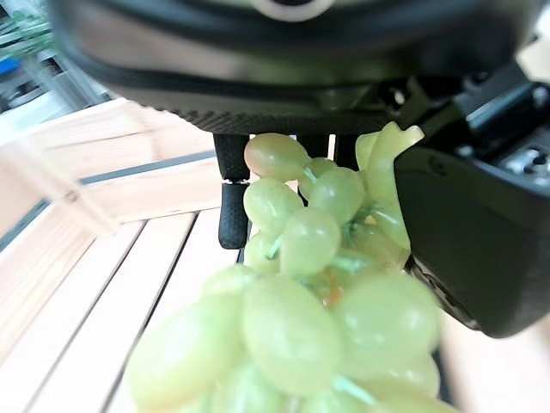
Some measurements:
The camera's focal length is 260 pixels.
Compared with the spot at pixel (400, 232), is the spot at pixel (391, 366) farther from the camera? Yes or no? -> No
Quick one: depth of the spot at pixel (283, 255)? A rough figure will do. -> The distance between the camera and the spot at pixel (283, 255) comes out to 8 cm.
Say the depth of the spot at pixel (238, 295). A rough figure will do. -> In camera coordinates, the spot at pixel (238, 295) has a depth of 7 cm.
